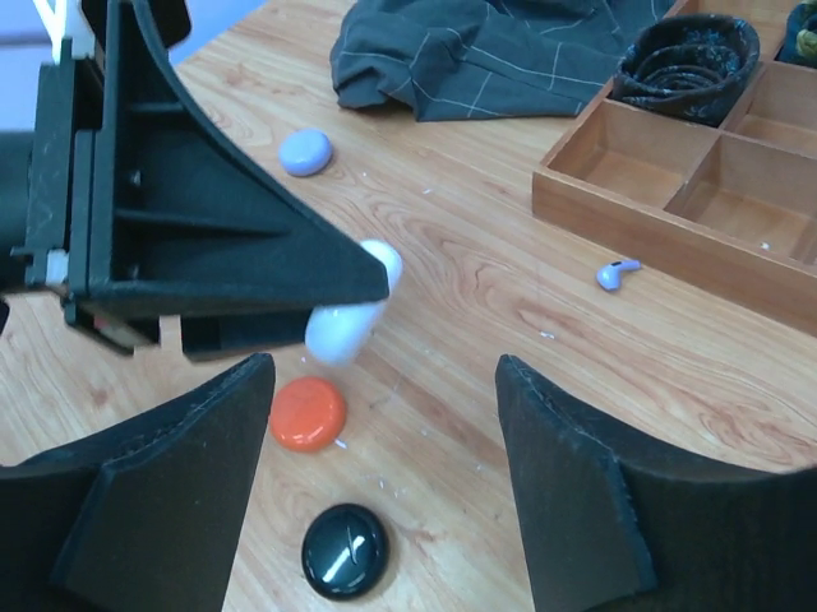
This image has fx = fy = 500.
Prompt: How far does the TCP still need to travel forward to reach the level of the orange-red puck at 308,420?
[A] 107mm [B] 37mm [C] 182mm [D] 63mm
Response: D

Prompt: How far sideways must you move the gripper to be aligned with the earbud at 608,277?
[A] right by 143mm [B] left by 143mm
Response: A

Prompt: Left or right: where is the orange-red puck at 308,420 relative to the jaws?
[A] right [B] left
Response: B

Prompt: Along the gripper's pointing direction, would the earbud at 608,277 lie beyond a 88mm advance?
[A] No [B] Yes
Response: B

